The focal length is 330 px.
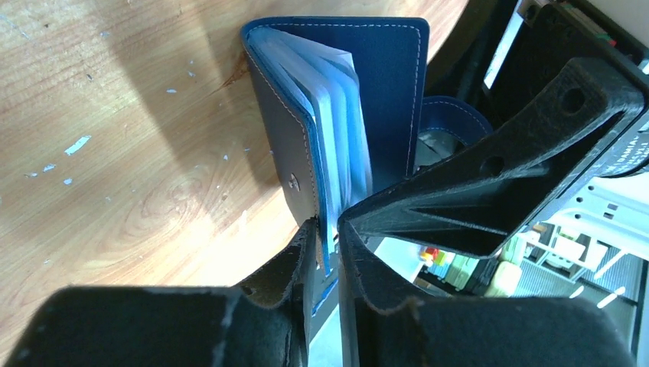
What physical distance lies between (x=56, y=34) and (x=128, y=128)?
0.117ft

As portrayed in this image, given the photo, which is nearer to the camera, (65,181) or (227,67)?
(65,181)

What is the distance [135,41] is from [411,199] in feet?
0.391

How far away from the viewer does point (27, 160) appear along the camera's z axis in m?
0.101

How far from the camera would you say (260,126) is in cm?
18.0

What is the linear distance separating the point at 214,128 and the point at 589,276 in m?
5.005

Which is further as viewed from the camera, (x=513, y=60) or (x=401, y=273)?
(x=401, y=273)

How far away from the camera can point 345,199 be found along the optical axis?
0.472 feet

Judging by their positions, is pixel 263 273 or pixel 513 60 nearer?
pixel 263 273

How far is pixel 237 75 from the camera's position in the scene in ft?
0.503

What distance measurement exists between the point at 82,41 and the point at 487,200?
6.48 inches

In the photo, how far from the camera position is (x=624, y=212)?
34.3cm

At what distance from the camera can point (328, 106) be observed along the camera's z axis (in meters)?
0.114

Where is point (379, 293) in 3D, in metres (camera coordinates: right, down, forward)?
(0.010, 0.023, 0.071)

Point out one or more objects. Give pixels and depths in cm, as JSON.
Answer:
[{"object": "bench", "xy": [115, 153], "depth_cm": 12.2}, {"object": "card holder", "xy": [386, 84], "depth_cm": 14.1}]

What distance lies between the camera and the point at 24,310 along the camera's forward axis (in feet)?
0.386

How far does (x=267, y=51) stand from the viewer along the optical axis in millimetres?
127

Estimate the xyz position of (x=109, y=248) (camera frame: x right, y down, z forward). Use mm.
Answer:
(-91, 25, 135)
